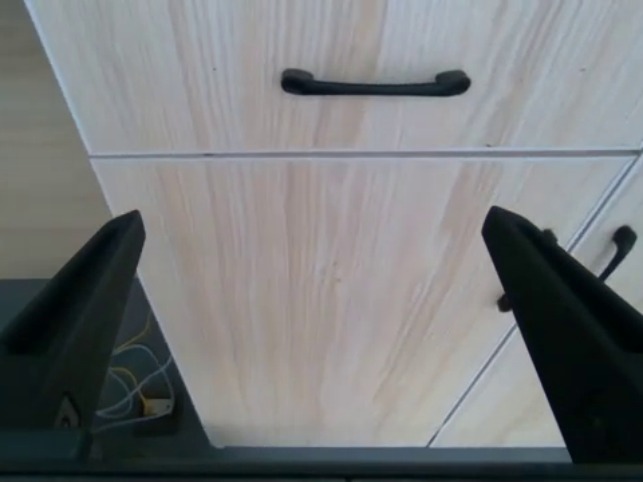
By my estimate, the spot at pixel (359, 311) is 59cm from the camera.
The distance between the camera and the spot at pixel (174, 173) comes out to 37cm.
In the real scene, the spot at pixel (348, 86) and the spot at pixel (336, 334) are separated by 42cm, point to point.
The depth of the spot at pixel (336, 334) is 65cm.
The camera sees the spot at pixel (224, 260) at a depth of 48cm.
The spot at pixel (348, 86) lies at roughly 30cm from the camera.
